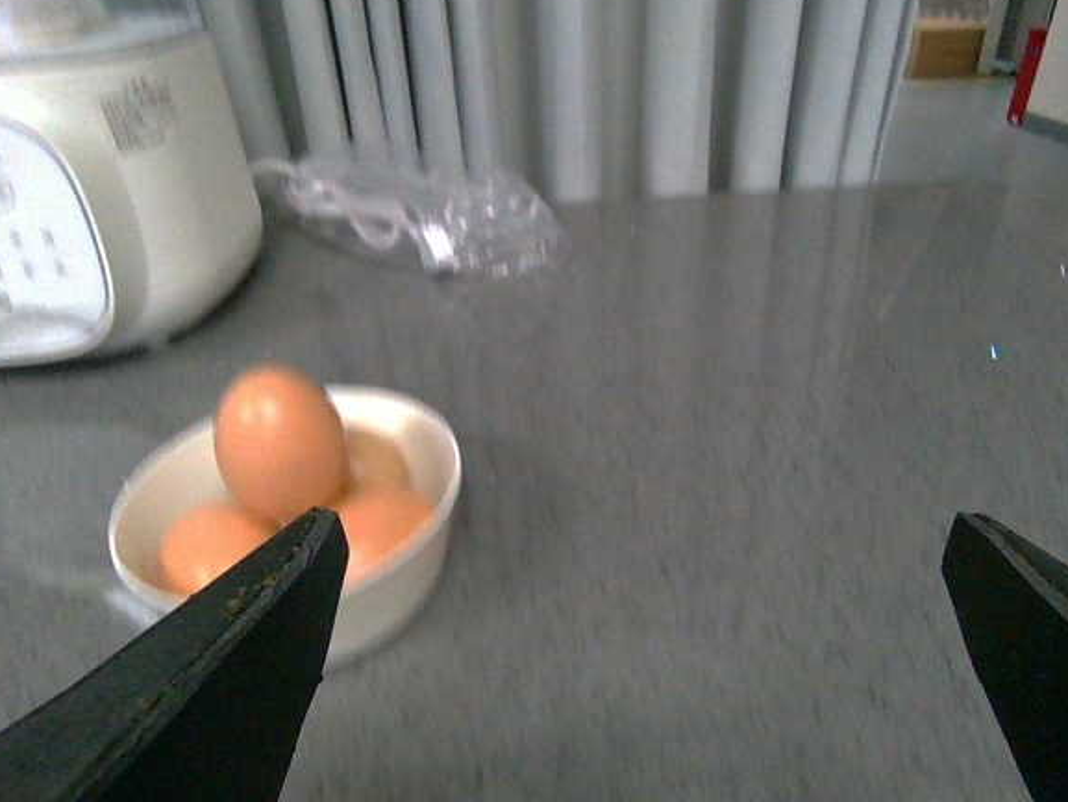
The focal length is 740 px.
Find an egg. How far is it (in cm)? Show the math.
Position in the image: (278, 423)
Endpoints: (221, 471), (336, 411)
Size in the image = √((336 − 221)² + (471 − 411)²) = 130 px
True size ≈ 4.7 cm
Distance from the camera = focal length × true size ÷ size in the image = 740 × 4.7 ÷ 130 = 26.8 cm
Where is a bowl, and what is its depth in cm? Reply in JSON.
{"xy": [178, 476], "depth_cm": 30.7}
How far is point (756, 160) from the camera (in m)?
0.716
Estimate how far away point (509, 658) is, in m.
0.292
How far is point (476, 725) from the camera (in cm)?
26.4
